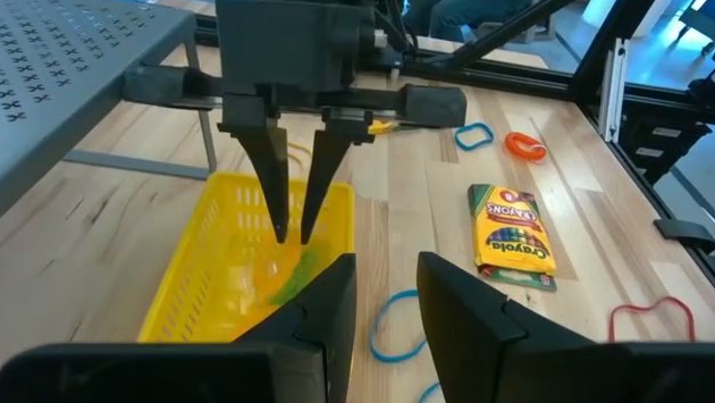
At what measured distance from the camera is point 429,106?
19.1 cm

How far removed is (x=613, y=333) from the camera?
0.299 m

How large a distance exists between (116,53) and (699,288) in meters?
0.514

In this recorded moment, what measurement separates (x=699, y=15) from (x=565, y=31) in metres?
1.417

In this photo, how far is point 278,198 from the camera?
0.722 ft

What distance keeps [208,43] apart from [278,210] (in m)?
0.475

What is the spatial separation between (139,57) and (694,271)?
1.679ft

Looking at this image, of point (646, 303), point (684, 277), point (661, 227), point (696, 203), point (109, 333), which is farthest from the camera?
point (696, 203)

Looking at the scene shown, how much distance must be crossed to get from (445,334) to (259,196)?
0.243 m

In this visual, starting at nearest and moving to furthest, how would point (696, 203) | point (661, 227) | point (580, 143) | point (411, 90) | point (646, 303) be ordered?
point (411, 90), point (646, 303), point (661, 227), point (580, 143), point (696, 203)

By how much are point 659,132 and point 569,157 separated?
285mm

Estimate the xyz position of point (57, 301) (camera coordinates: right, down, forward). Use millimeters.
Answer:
(-211, 70, 255)

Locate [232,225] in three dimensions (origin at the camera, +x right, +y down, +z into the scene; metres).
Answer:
(-0.106, 0.020, 0.309)

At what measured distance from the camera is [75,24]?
22.5 centimetres

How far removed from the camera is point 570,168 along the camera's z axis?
46.7cm

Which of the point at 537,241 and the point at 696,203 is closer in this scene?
the point at 537,241

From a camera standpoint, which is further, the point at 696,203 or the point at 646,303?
the point at 696,203

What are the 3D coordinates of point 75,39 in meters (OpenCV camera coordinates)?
(-0.164, -0.094, 0.212)

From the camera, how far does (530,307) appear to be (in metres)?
0.307

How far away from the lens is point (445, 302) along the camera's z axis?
0.270 ft

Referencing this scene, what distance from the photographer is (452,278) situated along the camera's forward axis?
0.278 ft

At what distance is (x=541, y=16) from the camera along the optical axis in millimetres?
529

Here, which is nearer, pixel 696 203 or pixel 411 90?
pixel 411 90
